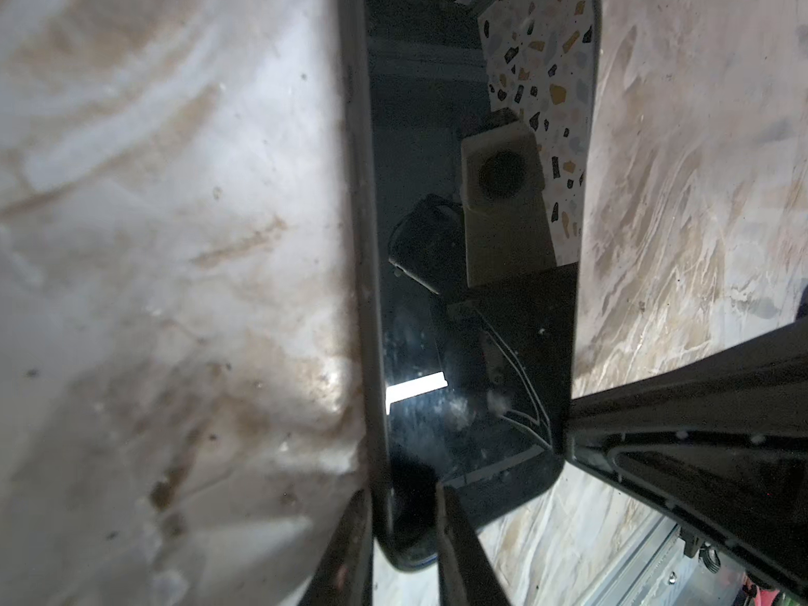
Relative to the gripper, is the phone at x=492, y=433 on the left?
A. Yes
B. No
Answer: B
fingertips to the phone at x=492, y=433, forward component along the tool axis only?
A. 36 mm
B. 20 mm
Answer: B
